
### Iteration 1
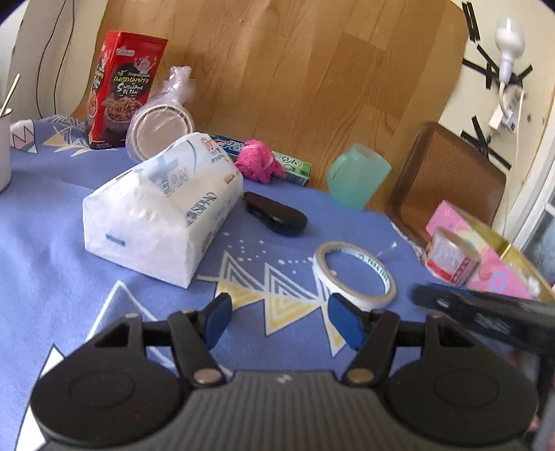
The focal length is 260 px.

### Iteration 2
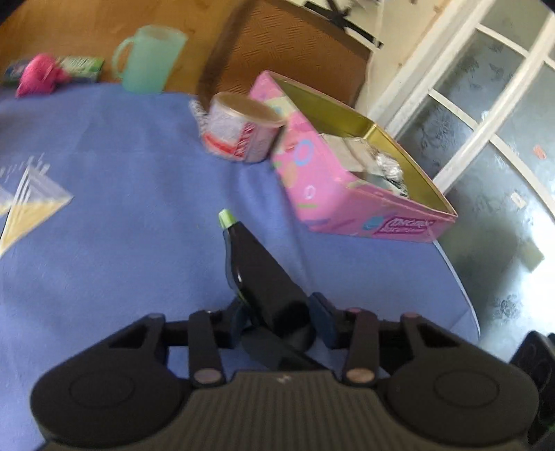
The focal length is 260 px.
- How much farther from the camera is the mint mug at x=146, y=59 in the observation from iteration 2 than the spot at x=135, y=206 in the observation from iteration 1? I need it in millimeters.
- 128 millimeters.
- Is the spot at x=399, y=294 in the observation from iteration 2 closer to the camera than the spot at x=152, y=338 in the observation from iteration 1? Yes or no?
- No.
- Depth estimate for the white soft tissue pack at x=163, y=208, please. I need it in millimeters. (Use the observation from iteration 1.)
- 132 millimeters.
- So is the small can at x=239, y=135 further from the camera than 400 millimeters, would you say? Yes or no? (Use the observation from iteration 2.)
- No.
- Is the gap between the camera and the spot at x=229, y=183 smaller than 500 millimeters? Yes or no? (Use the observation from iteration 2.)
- Yes.
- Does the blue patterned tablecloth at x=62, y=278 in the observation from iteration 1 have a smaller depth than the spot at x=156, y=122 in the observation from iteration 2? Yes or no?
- Yes.
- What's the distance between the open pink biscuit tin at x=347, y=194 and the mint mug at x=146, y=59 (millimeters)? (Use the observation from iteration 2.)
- 320 millimeters.
